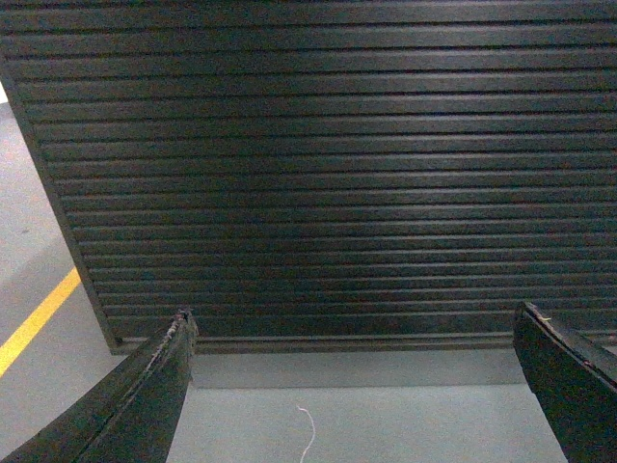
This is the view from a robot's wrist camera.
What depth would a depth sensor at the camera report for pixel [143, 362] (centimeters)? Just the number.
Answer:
7.9
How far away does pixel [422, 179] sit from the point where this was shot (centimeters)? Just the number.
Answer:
47.5
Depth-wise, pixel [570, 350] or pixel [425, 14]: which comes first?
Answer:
pixel [570, 350]
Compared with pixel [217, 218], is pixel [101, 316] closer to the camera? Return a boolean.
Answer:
false
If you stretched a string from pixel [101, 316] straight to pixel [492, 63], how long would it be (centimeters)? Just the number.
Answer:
63.4
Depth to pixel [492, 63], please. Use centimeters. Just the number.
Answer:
41.4
